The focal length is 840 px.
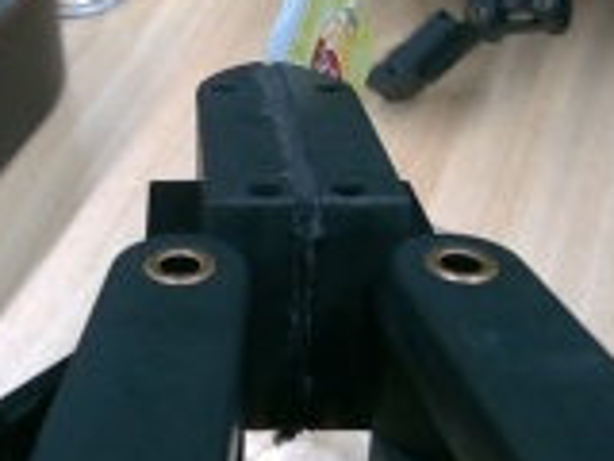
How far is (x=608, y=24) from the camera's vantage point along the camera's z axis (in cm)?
37.7

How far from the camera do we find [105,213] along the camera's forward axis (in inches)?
11.09

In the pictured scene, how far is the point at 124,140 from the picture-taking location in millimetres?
300

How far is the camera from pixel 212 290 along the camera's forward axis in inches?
3.00

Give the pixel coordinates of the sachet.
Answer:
[320,21]

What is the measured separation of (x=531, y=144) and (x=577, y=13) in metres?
0.086

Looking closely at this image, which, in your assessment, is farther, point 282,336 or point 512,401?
point 282,336

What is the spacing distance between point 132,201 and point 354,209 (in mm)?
208

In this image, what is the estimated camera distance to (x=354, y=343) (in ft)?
0.309

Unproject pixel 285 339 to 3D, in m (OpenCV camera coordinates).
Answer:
(-0.003, 0.012, 0.093)

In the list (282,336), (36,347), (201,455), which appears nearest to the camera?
(201,455)

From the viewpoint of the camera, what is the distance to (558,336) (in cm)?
7.2

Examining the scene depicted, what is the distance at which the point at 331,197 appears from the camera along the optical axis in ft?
0.293

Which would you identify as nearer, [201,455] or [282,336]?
[201,455]

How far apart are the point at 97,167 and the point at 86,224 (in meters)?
0.025

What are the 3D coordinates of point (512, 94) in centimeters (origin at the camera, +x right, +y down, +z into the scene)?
(8.2, -5.6, 34.4)

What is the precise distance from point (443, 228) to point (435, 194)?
0.015 m

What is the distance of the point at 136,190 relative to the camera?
28.9cm
